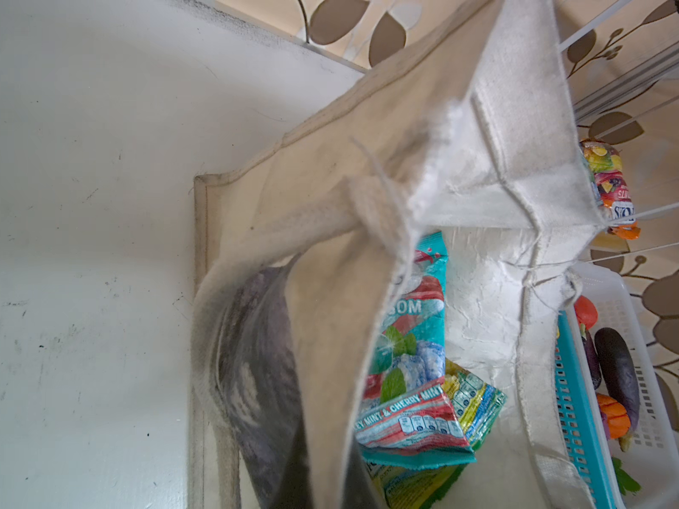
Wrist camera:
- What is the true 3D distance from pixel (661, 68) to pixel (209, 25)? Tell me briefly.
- Roughly 0.875 m.
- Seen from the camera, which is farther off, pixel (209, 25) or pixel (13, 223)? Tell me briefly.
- Pixel (209, 25).
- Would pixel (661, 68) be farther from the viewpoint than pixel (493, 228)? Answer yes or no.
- yes
